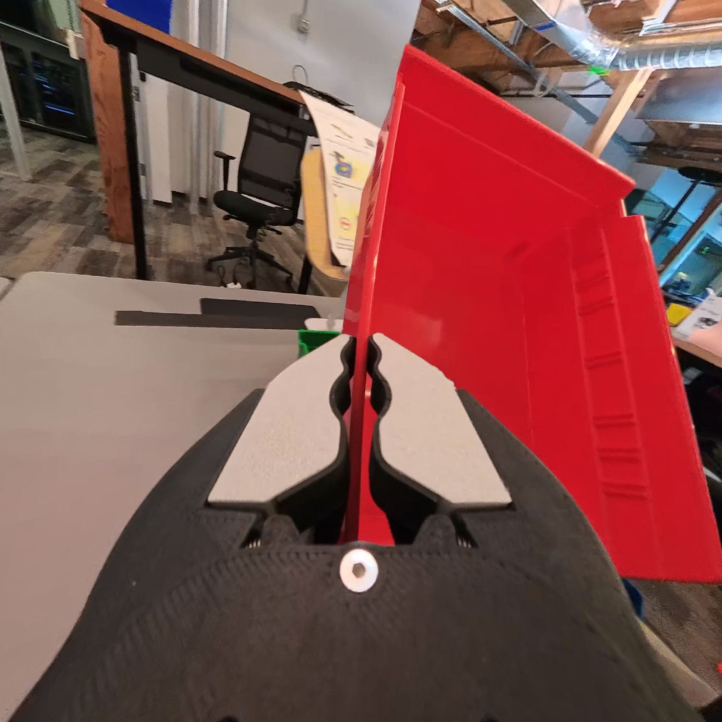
Q1. Range to the empty red plastic bin near (488, 312)?
A1. 0.28 m

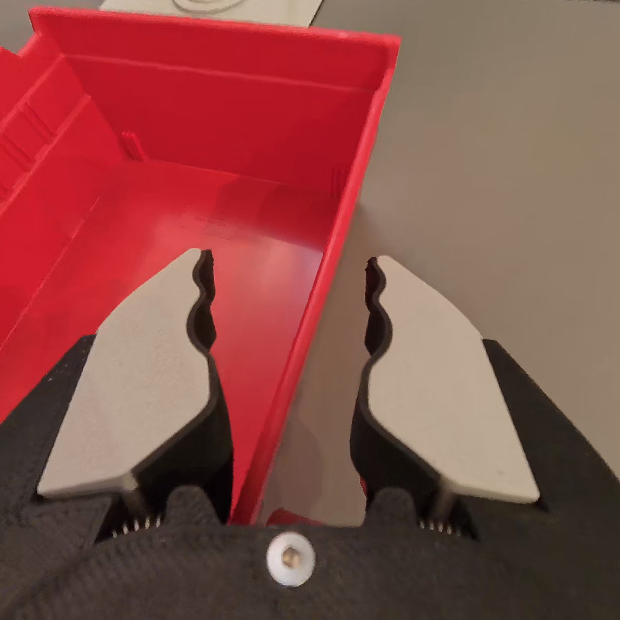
Q2. Range to the spot at pixel (272, 225)?
A2. 0.26 m

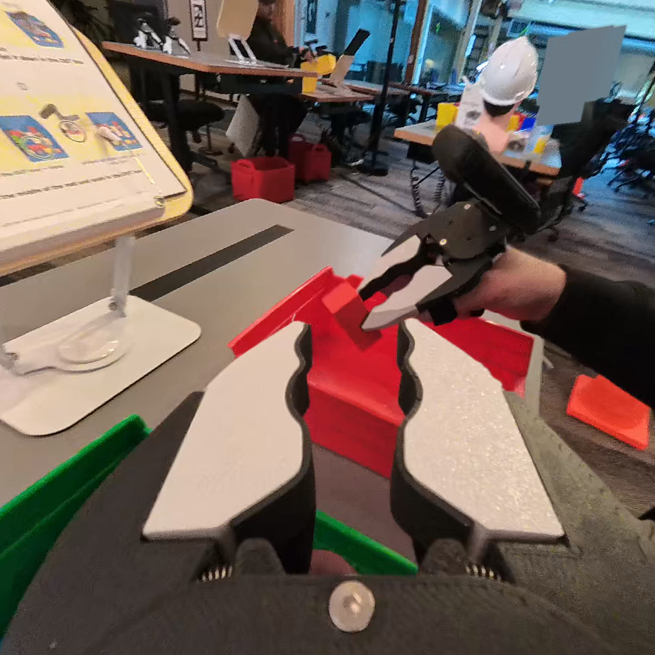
Q3. Range to the red bin near (352, 417)?
A3. 0.32 m

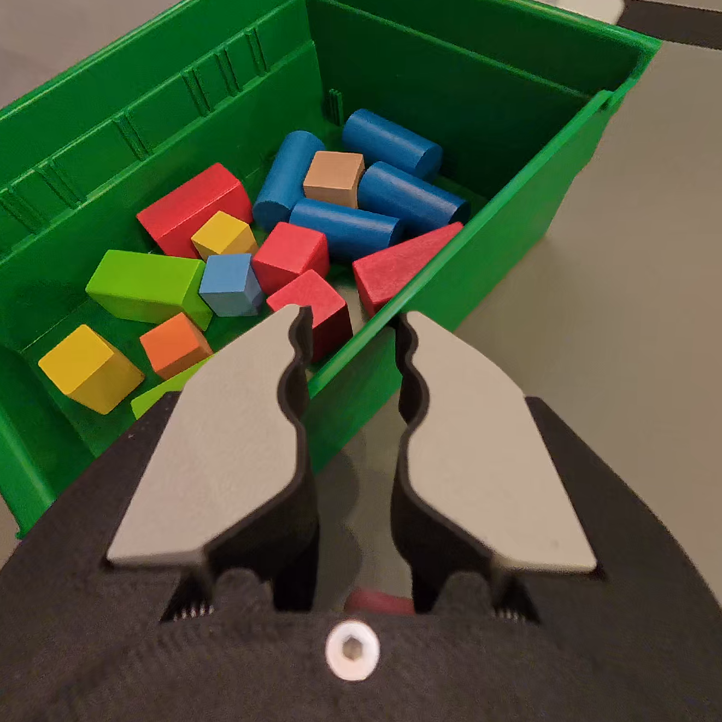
Q4. Range to the green bin near (451, 68)?
A4. 0.22 m

